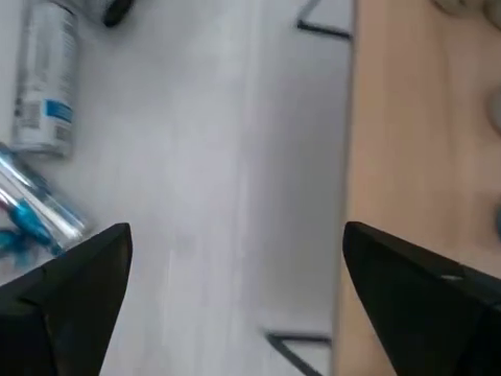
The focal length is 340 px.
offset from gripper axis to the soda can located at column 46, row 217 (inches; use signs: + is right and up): [-6.5, -3.4]
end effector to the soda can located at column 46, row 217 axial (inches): 7.9
